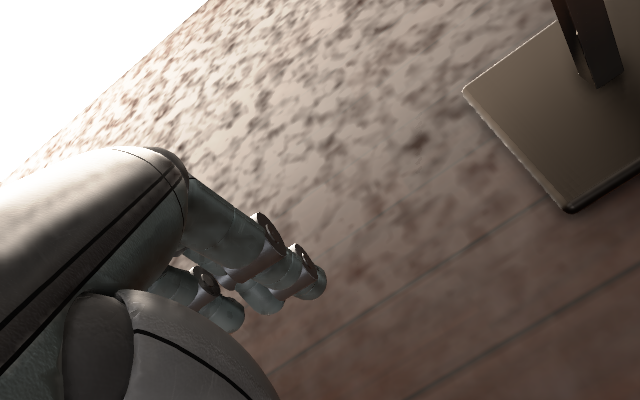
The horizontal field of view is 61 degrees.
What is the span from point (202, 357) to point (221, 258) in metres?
0.085

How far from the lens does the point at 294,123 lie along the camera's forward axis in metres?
1.120

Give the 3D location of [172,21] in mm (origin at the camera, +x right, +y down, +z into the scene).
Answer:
(-497, -601, 1828)

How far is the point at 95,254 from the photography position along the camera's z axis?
0.300 ft

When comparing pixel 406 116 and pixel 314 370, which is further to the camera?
pixel 406 116

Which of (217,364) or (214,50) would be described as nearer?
(217,364)

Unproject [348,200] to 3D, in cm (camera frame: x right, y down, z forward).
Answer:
(4.8, 0.1, 90.4)

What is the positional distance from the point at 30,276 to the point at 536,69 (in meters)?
0.818

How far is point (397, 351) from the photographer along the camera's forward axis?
0.701 meters

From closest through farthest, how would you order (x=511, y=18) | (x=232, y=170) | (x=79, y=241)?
(x=79, y=241)
(x=511, y=18)
(x=232, y=170)

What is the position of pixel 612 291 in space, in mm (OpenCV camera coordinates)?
(318, 99, 589)

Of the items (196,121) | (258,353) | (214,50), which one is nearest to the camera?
(258,353)

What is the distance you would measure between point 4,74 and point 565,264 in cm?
184.3

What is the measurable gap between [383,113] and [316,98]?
0.201 meters

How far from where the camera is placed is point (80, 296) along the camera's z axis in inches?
3.44

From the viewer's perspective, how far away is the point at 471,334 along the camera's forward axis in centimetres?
65.5

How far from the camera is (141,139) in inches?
59.85

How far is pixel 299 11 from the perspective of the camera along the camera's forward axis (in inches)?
54.33

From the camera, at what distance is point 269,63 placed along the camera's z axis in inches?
52.10

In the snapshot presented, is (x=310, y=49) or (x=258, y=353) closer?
(x=258, y=353)

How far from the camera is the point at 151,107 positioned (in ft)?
5.255

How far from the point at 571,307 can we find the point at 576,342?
40 millimetres

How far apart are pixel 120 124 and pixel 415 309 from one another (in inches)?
49.78
